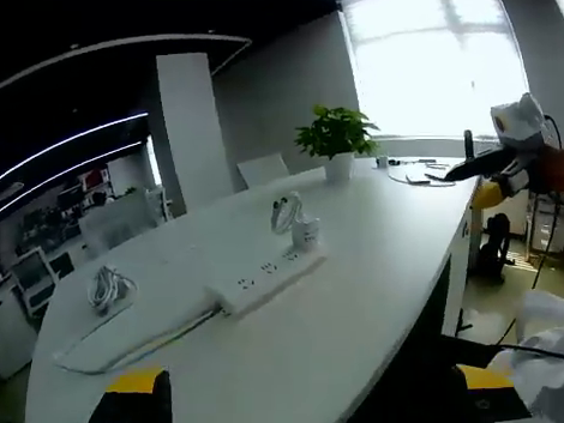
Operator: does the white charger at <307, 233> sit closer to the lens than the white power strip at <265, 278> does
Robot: no
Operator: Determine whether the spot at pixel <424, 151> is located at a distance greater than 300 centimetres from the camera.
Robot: no
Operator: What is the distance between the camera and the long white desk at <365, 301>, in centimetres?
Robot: 29.1 centimetres
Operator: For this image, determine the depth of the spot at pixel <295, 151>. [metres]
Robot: 3.189 metres
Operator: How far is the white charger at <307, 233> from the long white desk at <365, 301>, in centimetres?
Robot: 16.0 centimetres
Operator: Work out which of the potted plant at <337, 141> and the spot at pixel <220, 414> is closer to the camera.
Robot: the spot at pixel <220, 414>
